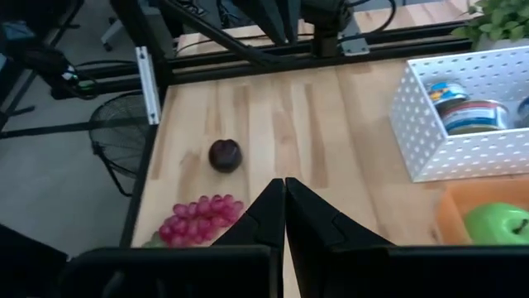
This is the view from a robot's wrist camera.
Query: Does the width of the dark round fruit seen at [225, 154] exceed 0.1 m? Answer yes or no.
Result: no
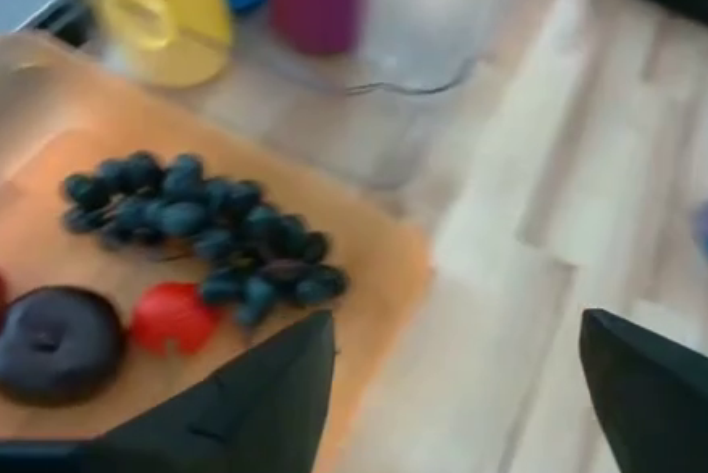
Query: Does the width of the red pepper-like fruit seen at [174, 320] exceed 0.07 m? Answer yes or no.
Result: no
